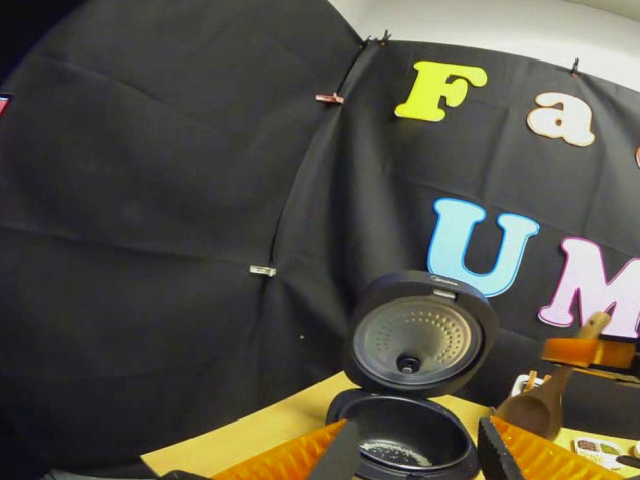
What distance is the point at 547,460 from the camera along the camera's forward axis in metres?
0.068

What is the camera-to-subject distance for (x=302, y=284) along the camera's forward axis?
3.793 ft

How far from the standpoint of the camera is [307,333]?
3.747 ft

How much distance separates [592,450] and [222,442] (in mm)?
857

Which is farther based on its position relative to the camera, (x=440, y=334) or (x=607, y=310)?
(x=607, y=310)

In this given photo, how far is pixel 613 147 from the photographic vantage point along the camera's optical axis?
2.351 ft

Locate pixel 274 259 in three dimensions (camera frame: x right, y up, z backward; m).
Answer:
(-0.163, -0.074, -1.153)

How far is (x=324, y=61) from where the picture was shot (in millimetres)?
1121

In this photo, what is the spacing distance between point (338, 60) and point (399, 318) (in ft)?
4.007

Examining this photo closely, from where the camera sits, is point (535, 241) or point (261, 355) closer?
point (535, 241)

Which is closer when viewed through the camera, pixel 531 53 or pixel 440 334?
pixel 440 334

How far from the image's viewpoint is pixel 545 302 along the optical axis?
791mm

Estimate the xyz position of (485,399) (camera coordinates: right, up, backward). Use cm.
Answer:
(49.3, -58.0, -82.2)

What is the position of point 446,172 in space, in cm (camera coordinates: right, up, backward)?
(41.5, 26.8, -103.3)

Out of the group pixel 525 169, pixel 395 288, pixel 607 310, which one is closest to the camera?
pixel 395 288

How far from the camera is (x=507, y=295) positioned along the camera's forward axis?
2.819ft

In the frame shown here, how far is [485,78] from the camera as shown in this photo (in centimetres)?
101.4

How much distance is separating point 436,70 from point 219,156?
3.000 feet

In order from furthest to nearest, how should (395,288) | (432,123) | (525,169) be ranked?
(432,123) → (525,169) → (395,288)

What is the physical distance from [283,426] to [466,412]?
526 millimetres

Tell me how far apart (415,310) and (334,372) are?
0.765 metres

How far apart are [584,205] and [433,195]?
505mm

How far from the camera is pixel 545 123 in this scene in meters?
0.873
